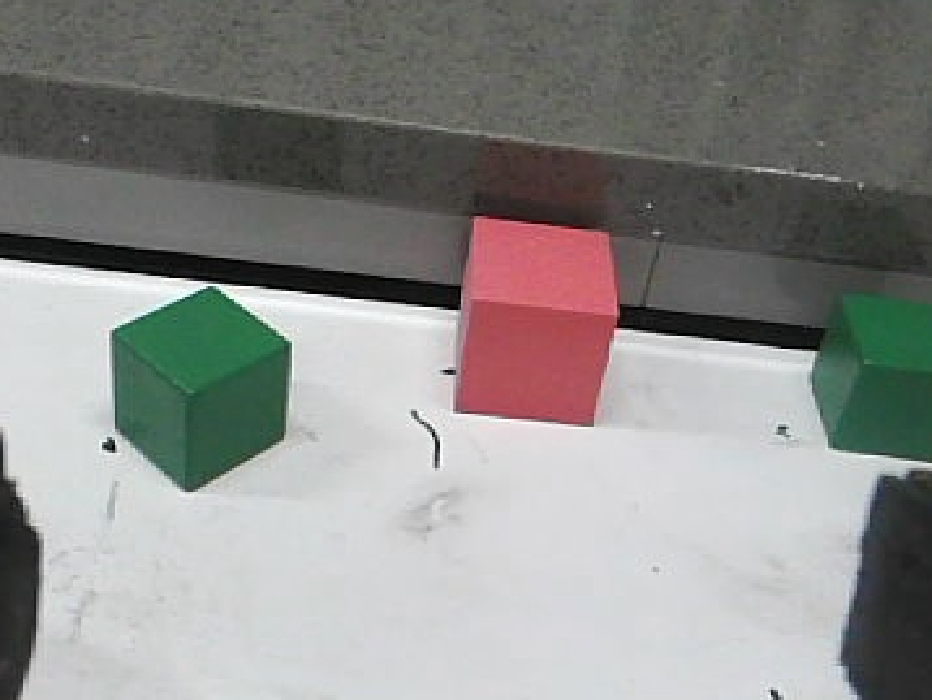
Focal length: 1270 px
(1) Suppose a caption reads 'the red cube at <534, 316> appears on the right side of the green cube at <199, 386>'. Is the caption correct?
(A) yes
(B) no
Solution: A
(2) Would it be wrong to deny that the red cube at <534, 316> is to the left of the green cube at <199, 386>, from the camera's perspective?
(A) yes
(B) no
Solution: B
